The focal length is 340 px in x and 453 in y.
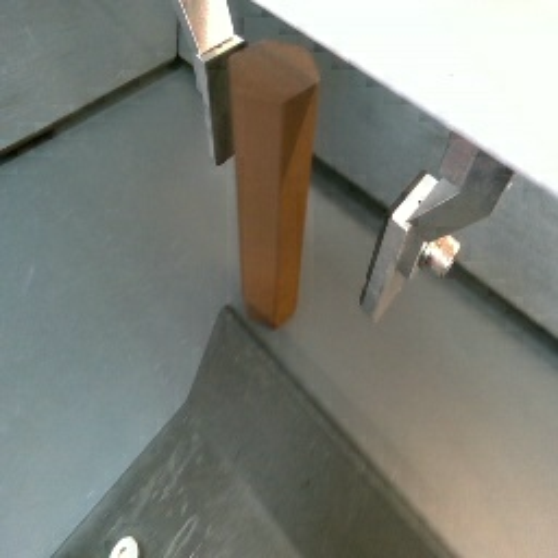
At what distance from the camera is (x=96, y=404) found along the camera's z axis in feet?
0.53

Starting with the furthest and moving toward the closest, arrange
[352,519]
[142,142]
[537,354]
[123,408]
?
1. [142,142]
2. [537,354]
3. [123,408]
4. [352,519]

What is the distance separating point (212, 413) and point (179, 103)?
0.21 meters

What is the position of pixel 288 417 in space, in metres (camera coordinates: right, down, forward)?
(0.006, 0.039, 0.131)

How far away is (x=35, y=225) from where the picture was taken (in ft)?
0.71

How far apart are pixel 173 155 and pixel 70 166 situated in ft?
0.24

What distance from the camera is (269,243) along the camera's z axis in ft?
0.48

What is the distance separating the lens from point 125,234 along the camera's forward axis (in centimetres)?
21.5

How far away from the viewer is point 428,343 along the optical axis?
0.606 feet

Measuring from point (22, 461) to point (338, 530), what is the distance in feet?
0.45

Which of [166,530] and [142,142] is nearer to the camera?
[166,530]

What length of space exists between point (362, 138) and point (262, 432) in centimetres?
15.9

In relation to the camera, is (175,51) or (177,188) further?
(175,51)

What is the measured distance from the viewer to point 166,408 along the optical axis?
0.534ft

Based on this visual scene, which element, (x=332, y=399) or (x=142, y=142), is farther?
(x=142, y=142)

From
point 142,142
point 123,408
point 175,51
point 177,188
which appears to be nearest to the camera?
point 123,408

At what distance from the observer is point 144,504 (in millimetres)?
137

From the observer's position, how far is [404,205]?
10.6 centimetres

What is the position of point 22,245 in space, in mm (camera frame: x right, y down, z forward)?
(-153, -17, 208)

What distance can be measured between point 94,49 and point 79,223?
0.414ft

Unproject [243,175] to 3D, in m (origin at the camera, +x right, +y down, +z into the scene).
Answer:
(-0.011, -0.030, 0.129)

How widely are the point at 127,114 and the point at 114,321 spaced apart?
0.508 feet

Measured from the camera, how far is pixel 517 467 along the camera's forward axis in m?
0.15
